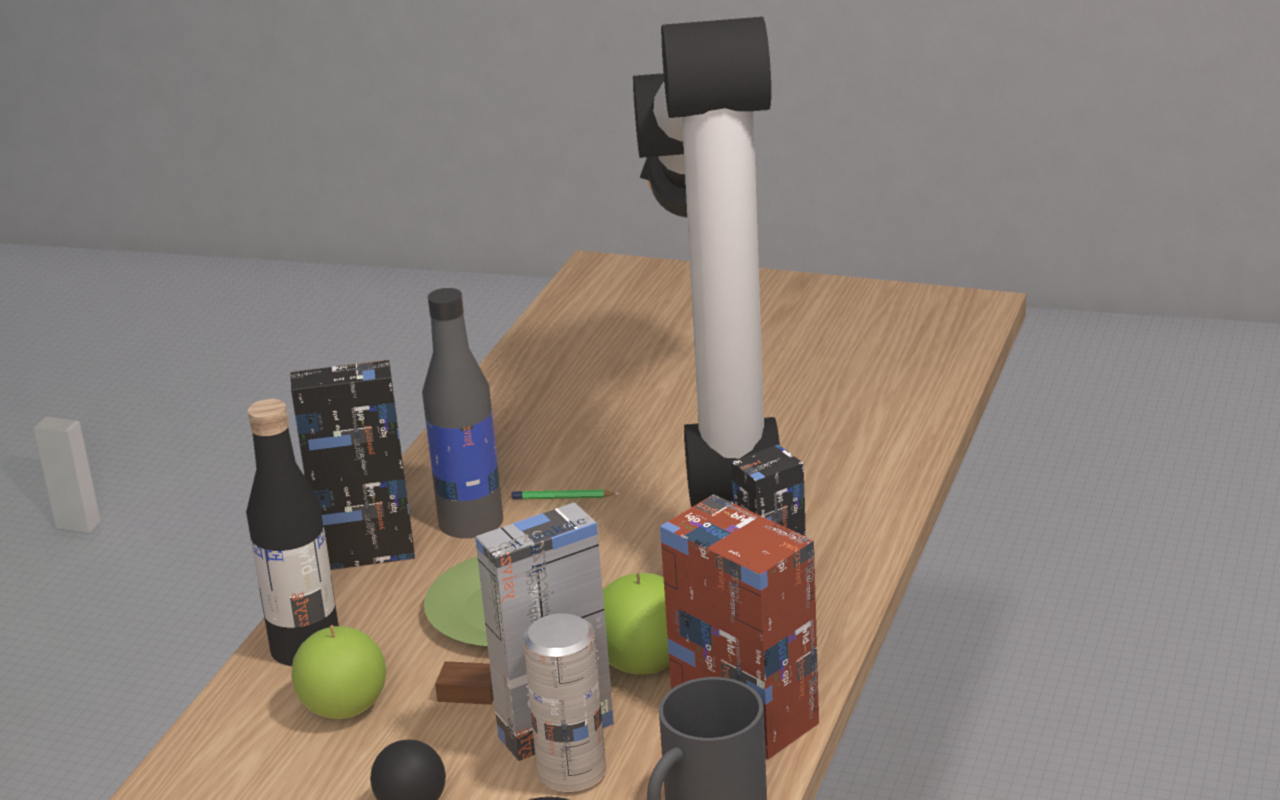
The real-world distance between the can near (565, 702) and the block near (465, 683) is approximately 0.17 m.
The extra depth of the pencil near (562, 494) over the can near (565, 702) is 0.42 m.
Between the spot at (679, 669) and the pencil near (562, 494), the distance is 0.35 m.
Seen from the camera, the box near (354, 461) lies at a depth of 1.95 m.
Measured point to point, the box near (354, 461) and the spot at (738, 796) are 0.50 m apart.
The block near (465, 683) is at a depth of 1.80 m.
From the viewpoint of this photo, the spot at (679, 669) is 1.76 m away.
